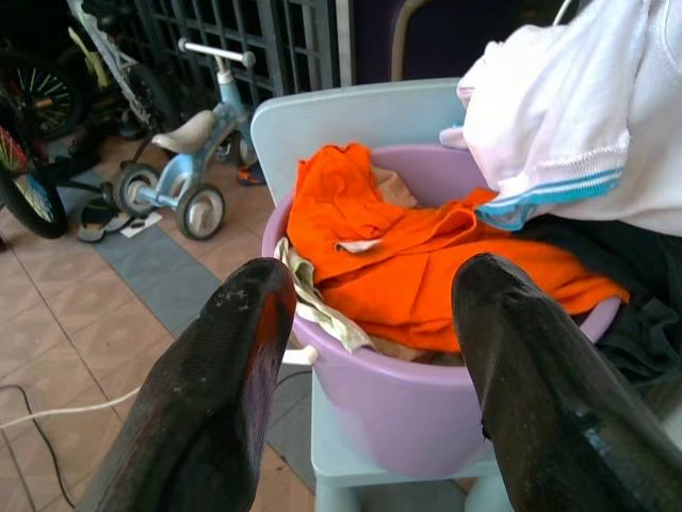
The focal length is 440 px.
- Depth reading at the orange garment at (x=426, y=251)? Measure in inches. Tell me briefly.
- It's 14.8 in away.
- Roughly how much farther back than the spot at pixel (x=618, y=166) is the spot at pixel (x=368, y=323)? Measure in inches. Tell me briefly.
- Around 3.8 in, I think.
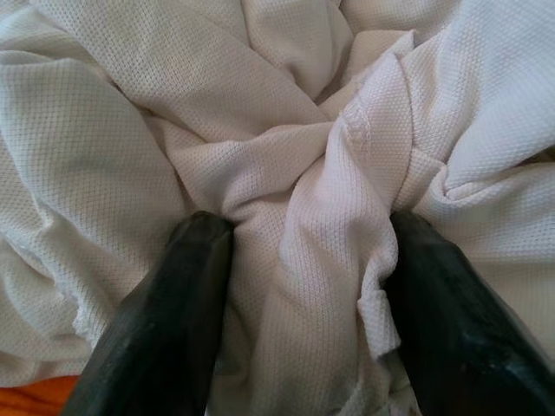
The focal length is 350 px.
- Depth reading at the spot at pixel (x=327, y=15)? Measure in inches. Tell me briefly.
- It's 4.0 in away.
